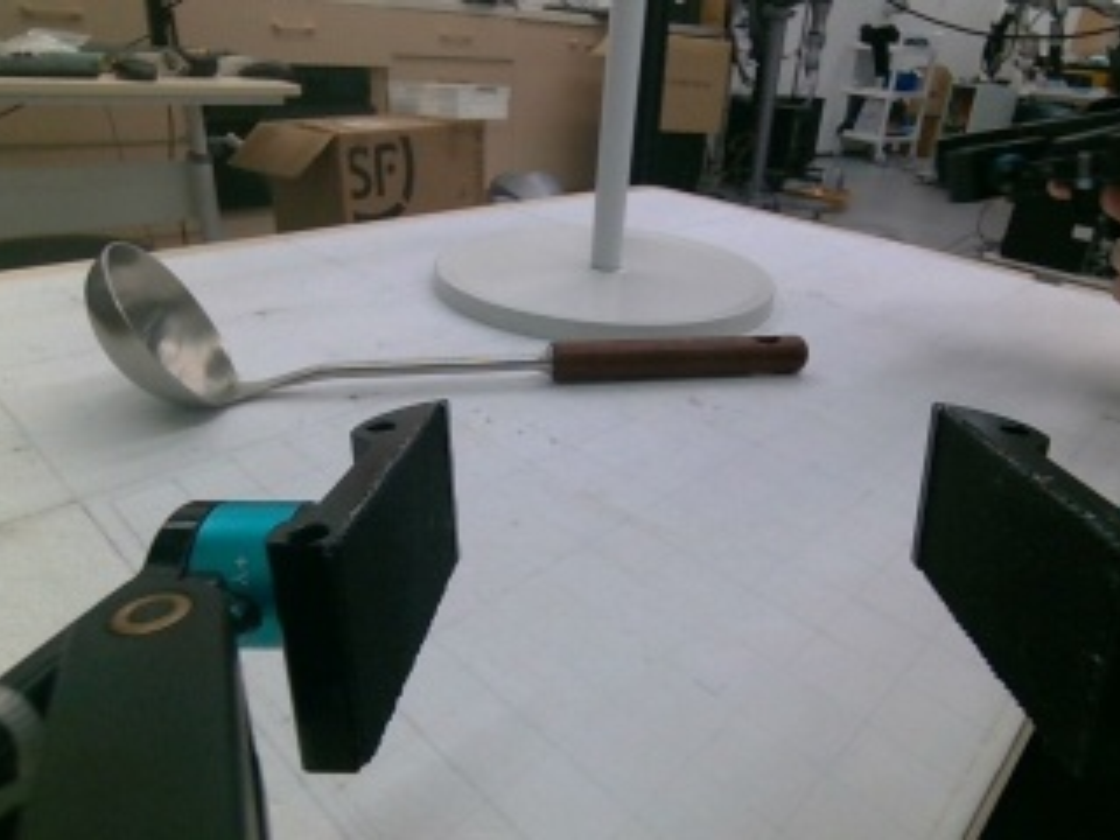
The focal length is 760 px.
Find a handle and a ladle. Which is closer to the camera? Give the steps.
Handle: pixel (726, 355), depth: about 36.0 cm
Ladle: pixel (180, 334), depth: about 31.7 cm
Depths: 31.7 < 36.0
Answer: ladle
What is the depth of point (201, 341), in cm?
32.2
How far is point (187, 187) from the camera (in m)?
1.910
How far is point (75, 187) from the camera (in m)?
1.774
